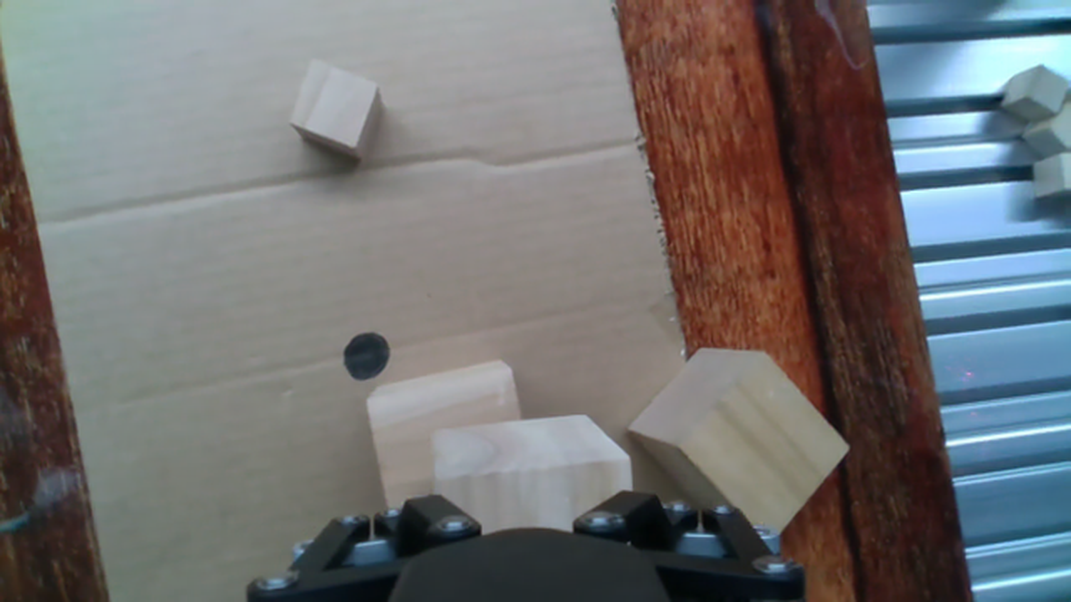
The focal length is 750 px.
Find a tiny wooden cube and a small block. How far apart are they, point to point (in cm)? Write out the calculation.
Tiny wooden cube: at (730, 427), depth ≈ 32.4 cm
Small block: at (459, 398), depth ≈ 30.8 cm
Difference across the image ≈ 11.5 cm
Depth difference = 32.4 − 30.8 = 1.6 cm
Total distance = √(difference across the image² + depth difference²) = √(11.5² + 1.6²) = 11.6 cm
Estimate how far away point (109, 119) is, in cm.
35.2
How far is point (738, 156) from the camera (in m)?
0.396
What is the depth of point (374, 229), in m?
0.364
